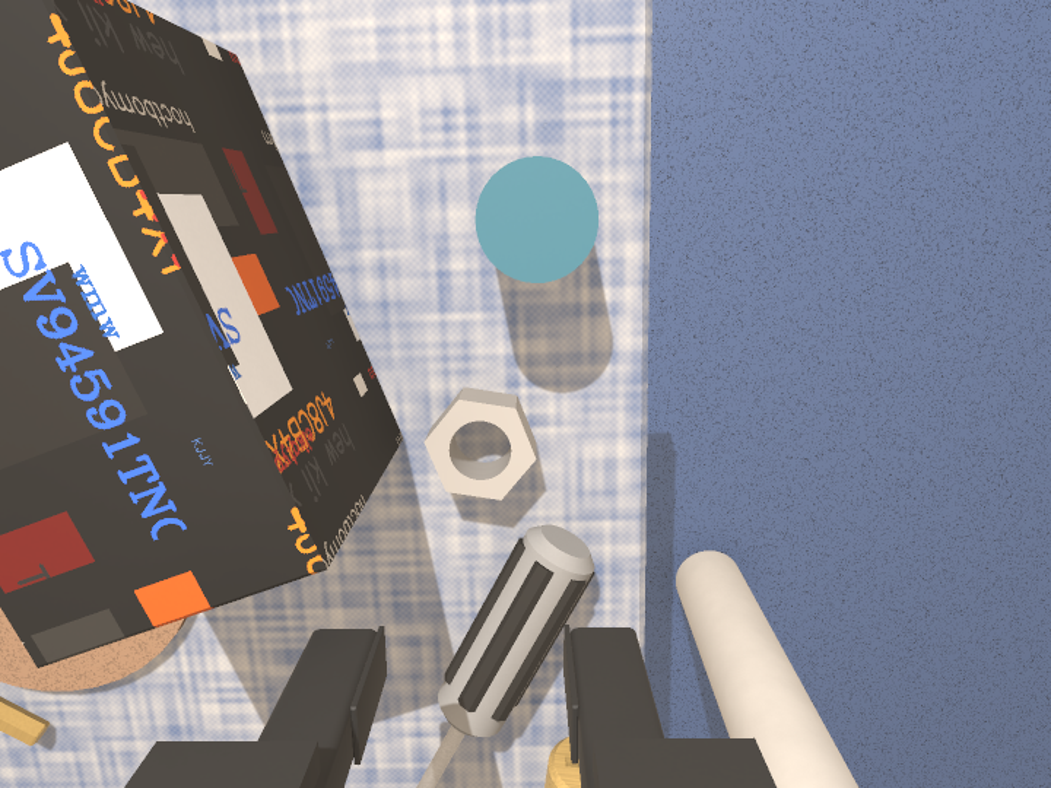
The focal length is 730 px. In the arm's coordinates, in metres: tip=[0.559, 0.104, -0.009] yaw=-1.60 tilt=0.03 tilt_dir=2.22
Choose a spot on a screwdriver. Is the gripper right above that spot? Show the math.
Screwdriver: pixel (511, 636)
Going straight down, the gripper lands at: (495, 509)
Error right in the image: about 0.006 m
Error up in the image: about -0.027 m
Image right, in the arm's axes = (cos(yaw), sin(yaw)) = (cos(-1.60), sin(-1.60)) = (-0.029, -1.000)
Image up, in the arm's axes = (-sin(yaw), cos(yaw)) = (1.000, -0.029)
Move = error right * image right + error up * image up = 0.006 * (-0.029, -1.000) + (-0.027) * (1.000, -0.029) = (-0.027, -0.005) m
Target = tip + move = (0.559, 0.104) + (-0.027, -0.005) = (0.532, 0.099) m
Length of the move = sqrt((-0.027)^2 + (-0.005)^2) = 0.027 m
Lined up (within 0.02 m)? 0.027 >= 0.02, so no
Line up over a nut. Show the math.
Nut: pixel (472, 470)
Going straight down, the gripper lands at: (495, 509)
Error right in the image: about -0.005 m
Error up in the image: about 0.015 m
Image right, in the arm's axes = (cos(yaw), sin(yaw)) = (cos(-1.60), sin(-1.60)) = (-0.029, -1.000)
Image up, in the arm's axes = (-sin(yaw), cos(yaw)) = (1.000, -0.029)
Move = error right * image right + error up * image up = -0.005 * (-0.029, -1.000) + 0.015 * (1.000, -0.029) = (0.015, 0.005) m
Target = tip + move = (0.559, 0.104) + (0.015, 0.005) = (0.574, 0.109) m
Length of the move = sqrt(0.015^2 + 0.005^2) = 0.016 m
Lined up before the move (within 0.02 m)? 0.016 < 0.02, so yes
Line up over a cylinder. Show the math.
Cylinder: pixel (536, 219)
Going straight down, the gripper lands at: (495, 509)
Error right in the image: about 0.012 m
Error up in the image: about 0.081 m
Image right, in the arm's axes = (cos(yaw), sin(yaw)) = (cos(-1.60), sin(-1.60)) = (-0.029, -1.000)
Image up, in the arm's axes = (-sin(yaw), cos(yaw)) = (1.000, -0.029)
Move = error right * image right + error up * image up = 0.012 * (-0.029, -1.000) + 0.081 * (1.000, -0.029) = (0.081, -0.014) m
Target = tip + move = (0.559, 0.104) + (0.081, -0.014) = (0.640, 0.090) m
Length of the move = sqrt(0.081^2 + (-0.014)^2) = 0.082 m
Lined up before the move (within 0.02 m)? 0.082 >= 0.02, so no
